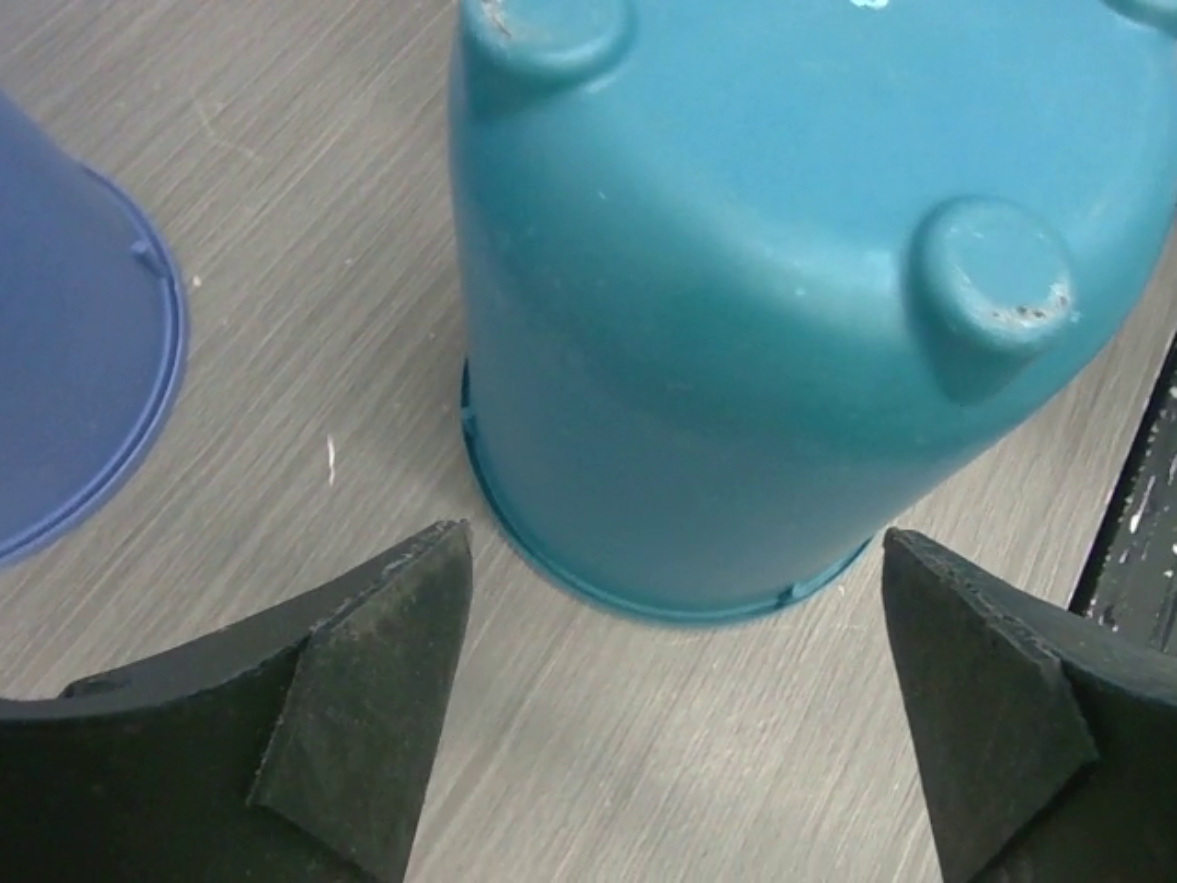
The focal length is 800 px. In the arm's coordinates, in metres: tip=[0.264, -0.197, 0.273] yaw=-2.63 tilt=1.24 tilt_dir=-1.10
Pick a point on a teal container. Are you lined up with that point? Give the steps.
Teal container: pixel (815, 203)
Spot straight below the gripper: (607, 668)
Gap right in the picture ≈ 0.028 m
Gap up in the picture ≈ 0.070 m
Picture right, in the arm's axes = (cos(yaw), sin(yaw)) = (cos(-2.63), sin(-2.63)) = (-0.872, -0.490)
Picture up, in the arm's axes = (-sin(yaw), cos(yaw)) = (0.490, -0.872)
Move = gap right · picture right + gap up · picture up = 0.028 · (-0.872, -0.490) + 0.070 · (0.490, -0.872) = (0.010, -0.075) m
Target = tip + move = (0.264, -0.197) + (0.010, -0.075) = (0.274, -0.272) m
Distance to move = √(0.010² + (-0.075)²) = 0.076 m
Lined up (within 0.02 m)? 0.076 ≥ 0.02, so no
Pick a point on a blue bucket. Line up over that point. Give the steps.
Blue bucket: pixel (46, 295)
Spot straight below the gripper: (607, 668)
Gap right in the picture ≈ -0.229 m
Gap up in the picture ≈ 0.126 m
Picture right, in the arm's axes = (cos(yaw), sin(yaw)) = (cos(-2.63), sin(-2.63)) = (-0.872, -0.490)
Picture up, in the arm's axes = (-sin(yaw), cos(yaw)) = (0.490, -0.872)
Move = gap right · picture right + gap up · picture up = -0.229 · (-0.872, -0.490) + 0.126 · (0.490, -0.872) = (0.261, 0.002) m
Target = tip + move = (0.264, -0.197) + (0.261, 0.002) = (0.525, -0.195) m
Distance to move = √(0.261² + 0.002²) = 0.261 m
Lined up before moving (within 0.02 m)? 0.261 ≥ 0.02, so no
